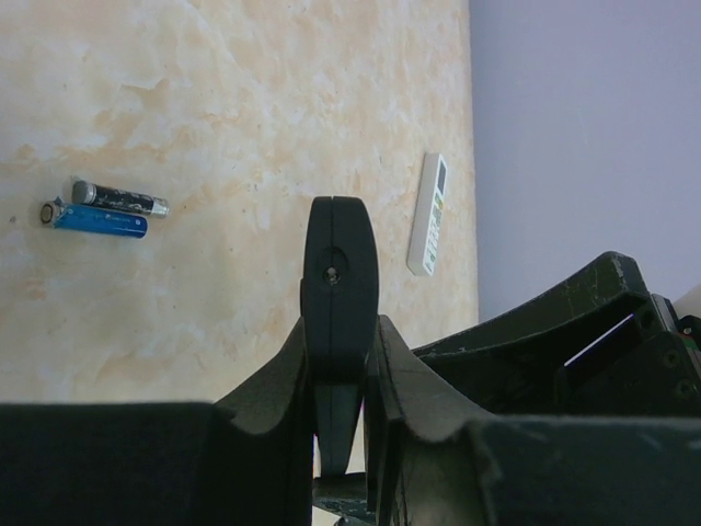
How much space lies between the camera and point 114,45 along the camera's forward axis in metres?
0.210

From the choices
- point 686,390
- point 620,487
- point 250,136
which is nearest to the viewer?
point 620,487

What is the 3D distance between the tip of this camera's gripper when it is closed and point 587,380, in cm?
9.1

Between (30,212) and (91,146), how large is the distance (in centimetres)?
3.9

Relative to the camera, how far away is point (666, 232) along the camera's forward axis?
2.338 feet

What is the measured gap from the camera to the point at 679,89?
0.691m

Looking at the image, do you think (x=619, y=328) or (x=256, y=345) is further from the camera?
(x=256, y=345)

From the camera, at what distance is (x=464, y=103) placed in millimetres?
739

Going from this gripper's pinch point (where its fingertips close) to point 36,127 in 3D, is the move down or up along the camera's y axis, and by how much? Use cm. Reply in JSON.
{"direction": "up", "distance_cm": 7.2}

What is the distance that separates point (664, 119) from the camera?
2.305ft

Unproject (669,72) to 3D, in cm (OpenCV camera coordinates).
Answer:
(47.3, -28.2, 69.5)

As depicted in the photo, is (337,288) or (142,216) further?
(142,216)

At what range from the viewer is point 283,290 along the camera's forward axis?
32.0 cm

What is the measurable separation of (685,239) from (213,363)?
0.731 m

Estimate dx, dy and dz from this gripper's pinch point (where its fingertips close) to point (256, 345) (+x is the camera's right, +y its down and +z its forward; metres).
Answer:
(-0.058, 0.032, 0.147)

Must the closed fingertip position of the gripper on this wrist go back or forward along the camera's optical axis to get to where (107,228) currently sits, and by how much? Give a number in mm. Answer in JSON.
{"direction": "forward", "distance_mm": 49}

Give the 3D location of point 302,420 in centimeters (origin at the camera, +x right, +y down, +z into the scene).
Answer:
(-1.0, 3.3, 9.8)

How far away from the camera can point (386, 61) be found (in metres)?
0.475

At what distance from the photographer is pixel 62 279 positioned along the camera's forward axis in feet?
0.623

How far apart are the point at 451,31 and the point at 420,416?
28.23 inches

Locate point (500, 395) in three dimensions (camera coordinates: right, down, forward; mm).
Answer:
(61, 54, 192)

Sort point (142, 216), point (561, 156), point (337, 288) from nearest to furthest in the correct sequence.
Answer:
point (337, 288), point (142, 216), point (561, 156)

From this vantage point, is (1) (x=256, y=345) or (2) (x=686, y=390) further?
(1) (x=256, y=345)

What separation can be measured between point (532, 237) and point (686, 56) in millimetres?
336

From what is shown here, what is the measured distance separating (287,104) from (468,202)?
48.4 cm

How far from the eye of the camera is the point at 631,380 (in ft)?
0.494

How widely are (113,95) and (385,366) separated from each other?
180mm
